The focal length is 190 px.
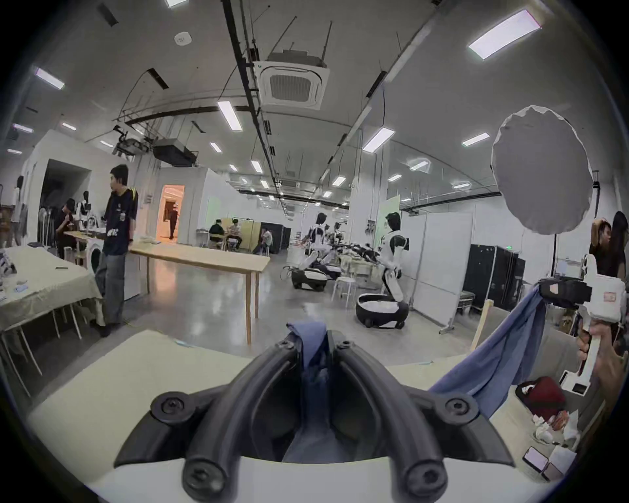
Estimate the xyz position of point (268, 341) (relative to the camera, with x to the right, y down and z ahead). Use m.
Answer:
(-0.467, 0.899, 1.694)

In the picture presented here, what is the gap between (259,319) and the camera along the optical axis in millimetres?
2162

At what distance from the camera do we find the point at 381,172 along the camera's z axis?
18.273 feet

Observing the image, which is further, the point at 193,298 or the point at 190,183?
the point at 190,183

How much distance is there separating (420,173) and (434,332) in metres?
7.426

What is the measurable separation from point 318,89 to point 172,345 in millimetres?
3299

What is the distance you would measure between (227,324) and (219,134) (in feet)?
26.098

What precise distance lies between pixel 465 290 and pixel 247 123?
335.24 inches

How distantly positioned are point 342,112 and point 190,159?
5388 mm

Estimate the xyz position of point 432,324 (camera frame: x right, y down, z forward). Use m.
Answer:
(1.868, 1.143, 2.438)

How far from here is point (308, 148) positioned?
7400 mm

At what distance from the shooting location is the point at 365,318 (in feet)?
7.472

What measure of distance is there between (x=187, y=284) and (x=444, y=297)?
4.292m

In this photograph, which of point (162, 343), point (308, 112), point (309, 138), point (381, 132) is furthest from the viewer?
point (309, 138)

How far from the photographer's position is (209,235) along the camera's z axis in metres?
5.459

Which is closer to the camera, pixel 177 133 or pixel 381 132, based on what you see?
pixel 381 132

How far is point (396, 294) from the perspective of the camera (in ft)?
7.655

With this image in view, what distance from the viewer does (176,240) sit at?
565.8 centimetres

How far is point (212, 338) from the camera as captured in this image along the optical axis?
60.02 inches

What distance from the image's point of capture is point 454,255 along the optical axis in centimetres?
228.8

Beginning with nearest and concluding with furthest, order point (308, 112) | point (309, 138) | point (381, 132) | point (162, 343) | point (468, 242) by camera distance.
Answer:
point (162, 343) → point (468, 242) → point (381, 132) → point (308, 112) → point (309, 138)

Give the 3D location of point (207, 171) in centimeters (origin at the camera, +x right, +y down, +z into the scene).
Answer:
(-383.8, -290.2, 553.5)
